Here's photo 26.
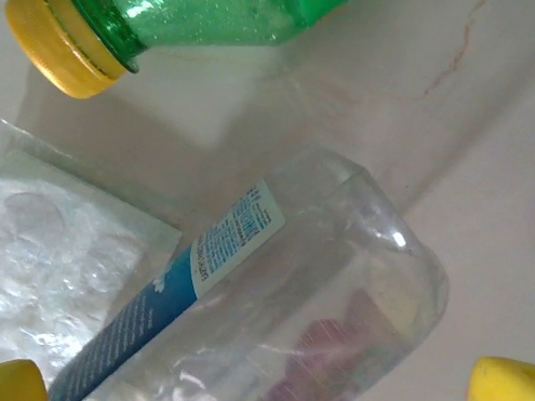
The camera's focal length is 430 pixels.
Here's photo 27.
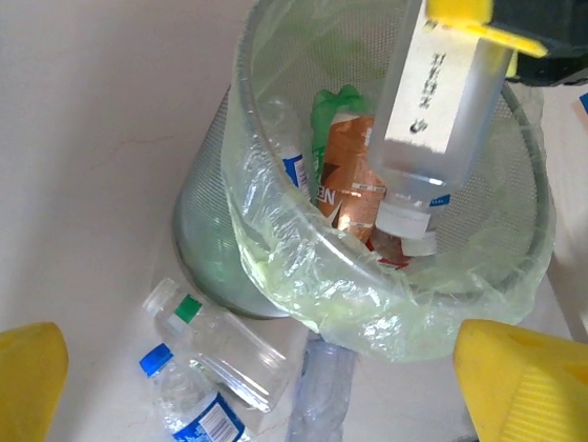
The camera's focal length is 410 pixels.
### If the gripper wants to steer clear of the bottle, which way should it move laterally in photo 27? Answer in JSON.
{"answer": "right"}

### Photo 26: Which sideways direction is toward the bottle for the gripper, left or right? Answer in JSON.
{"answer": "left"}

